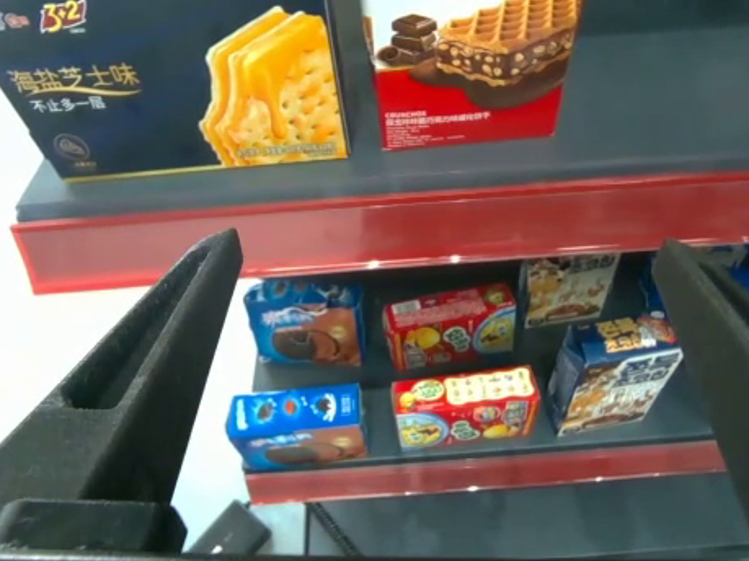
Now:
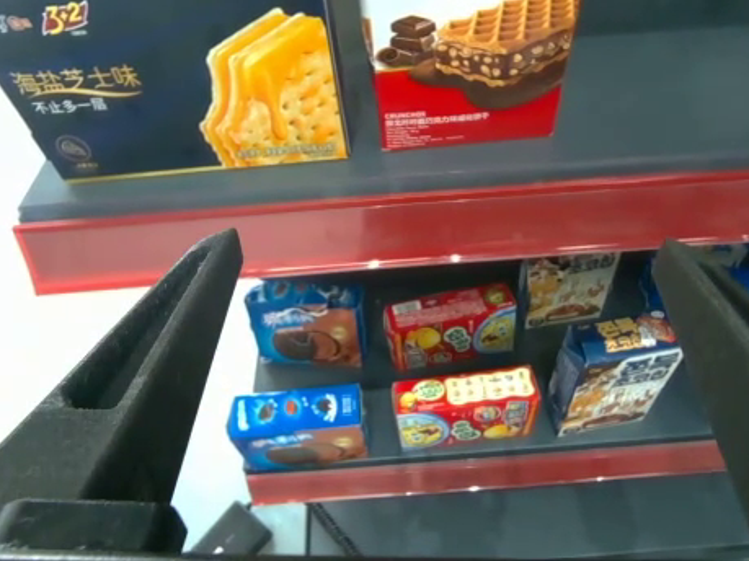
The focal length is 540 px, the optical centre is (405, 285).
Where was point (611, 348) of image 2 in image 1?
[611, 348]
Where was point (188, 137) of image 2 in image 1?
[187, 136]
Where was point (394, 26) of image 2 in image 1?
[394, 25]
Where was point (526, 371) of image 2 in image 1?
[525, 370]
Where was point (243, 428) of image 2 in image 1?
[242, 427]
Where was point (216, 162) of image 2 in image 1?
[215, 161]
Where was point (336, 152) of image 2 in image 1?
[336, 151]
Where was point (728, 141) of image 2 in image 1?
[730, 141]
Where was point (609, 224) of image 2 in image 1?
[610, 224]
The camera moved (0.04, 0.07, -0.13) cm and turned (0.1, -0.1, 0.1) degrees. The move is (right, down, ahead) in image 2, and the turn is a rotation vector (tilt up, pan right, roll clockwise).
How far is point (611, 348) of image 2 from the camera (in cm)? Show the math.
Same point in image 1: (611, 348)
Lens distortion: small
Corrected for the turn = (611, 348) rotated by (-0.1, 0.1, -0.1) degrees = (612, 349)
Disparity in x = 612 - 611 = 1 px, too small to triangulate
Depth ≈ 49.4 cm
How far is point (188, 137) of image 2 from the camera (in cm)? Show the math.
Same point in image 1: (187, 136)
Lens distortion: small
Corrected for the turn = (187, 136) rotated by (-0.1, 0.1, -0.1) degrees = (188, 137)
Disparity in x = 188 - 188 = 0 px, too small to triangulate
Depth ≈ 27.5 cm
